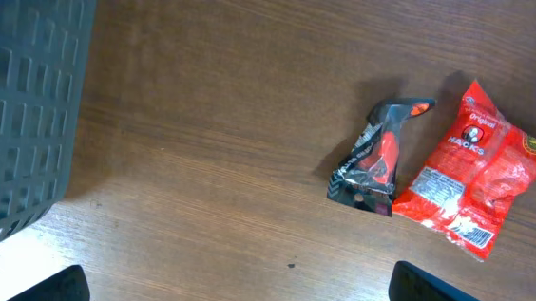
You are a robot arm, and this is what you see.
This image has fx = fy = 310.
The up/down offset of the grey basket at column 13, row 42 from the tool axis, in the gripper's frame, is 5.9cm up.
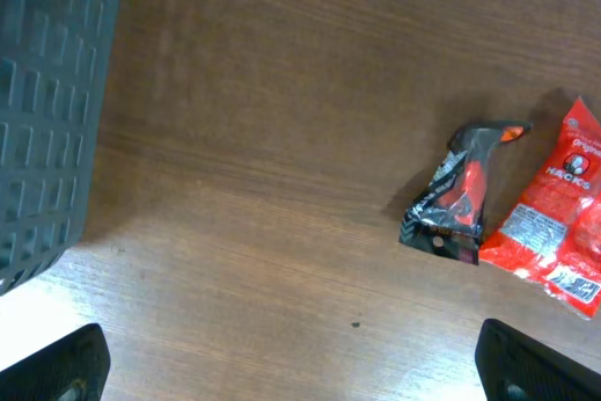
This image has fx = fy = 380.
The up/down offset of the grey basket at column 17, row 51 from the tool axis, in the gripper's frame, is 5.9cm up.
